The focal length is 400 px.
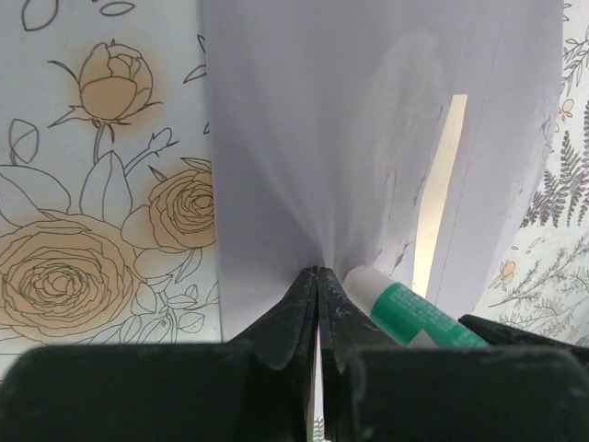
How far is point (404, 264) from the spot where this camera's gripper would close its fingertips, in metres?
0.05

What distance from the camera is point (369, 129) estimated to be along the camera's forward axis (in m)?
0.14

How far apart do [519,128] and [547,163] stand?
3.6 cm

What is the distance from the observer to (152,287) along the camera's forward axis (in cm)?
12.7

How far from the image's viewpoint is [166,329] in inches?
5.34

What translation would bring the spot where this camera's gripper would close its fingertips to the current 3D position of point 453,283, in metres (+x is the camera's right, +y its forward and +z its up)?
(0.073, 0.049, -0.012)

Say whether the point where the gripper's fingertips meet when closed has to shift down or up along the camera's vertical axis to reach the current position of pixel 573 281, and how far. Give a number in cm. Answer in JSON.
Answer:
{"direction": "down", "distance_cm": 2.2}

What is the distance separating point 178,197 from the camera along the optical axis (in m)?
0.12

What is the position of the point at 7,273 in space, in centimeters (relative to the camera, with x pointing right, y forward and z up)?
(-7.5, 10.8, -1.4)

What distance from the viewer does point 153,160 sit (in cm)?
11.2

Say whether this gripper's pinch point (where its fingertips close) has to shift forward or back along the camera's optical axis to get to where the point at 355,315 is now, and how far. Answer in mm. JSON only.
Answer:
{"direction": "back", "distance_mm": 55}

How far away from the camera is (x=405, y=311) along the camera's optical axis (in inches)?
5.22

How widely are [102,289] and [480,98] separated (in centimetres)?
15.2

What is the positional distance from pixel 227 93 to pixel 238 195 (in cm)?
3.1

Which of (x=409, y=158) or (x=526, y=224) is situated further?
(x=526, y=224)

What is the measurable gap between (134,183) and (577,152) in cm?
21.6

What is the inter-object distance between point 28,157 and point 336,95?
0.09 metres

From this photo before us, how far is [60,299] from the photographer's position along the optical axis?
11.7 centimetres

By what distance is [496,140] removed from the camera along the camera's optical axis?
168 mm

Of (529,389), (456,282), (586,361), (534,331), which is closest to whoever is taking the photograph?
(529,389)

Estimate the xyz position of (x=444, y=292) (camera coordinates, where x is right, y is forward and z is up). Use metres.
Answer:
(0.077, 0.198, -0.037)

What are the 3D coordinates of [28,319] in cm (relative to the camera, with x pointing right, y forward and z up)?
(-7.4, 11.5, -2.8)

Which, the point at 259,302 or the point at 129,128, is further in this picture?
the point at 259,302

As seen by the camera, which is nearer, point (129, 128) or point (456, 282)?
point (129, 128)

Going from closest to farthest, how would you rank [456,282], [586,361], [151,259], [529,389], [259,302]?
[529,389]
[586,361]
[151,259]
[259,302]
[456,282]

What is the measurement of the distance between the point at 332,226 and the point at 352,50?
61mm

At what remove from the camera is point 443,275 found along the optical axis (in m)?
0.19
